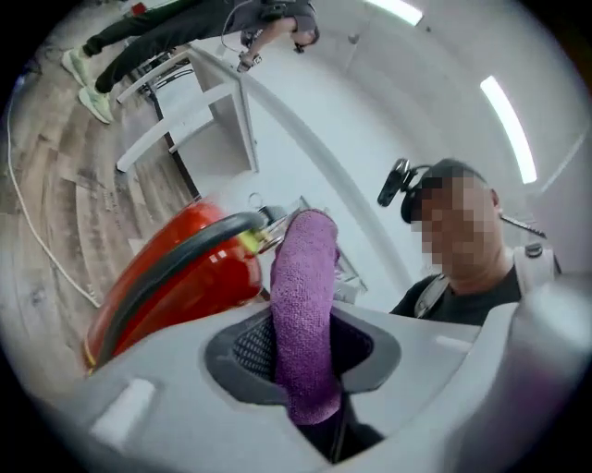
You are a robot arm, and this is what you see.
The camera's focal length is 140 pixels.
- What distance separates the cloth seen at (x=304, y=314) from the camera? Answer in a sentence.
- Relative to the camera, the cloth seen at (x=304, y=314) sits at a depth of 7 centimeters.
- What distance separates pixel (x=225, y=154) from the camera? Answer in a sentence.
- Relative to the camera, pixel (x=225, y=154) sits at a depth of 130 centimeters.
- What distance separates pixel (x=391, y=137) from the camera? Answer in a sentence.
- Relative to the camera, pixel (x=391, y=137) sits at a depth of 154 centimeters.
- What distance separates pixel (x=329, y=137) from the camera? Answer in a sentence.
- Relative to the camera, pixel (x=329, y=137) sits at a depth of 138 centimeters.
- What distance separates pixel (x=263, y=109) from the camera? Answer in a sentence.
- Relative to the camera, pixel (x=263, y=109) sits at a depth of 141 centimeters.
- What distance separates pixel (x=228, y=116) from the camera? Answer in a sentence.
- Relative to the camera, pixel (x=228, y=116) sits at a depth of 78 centimeters.
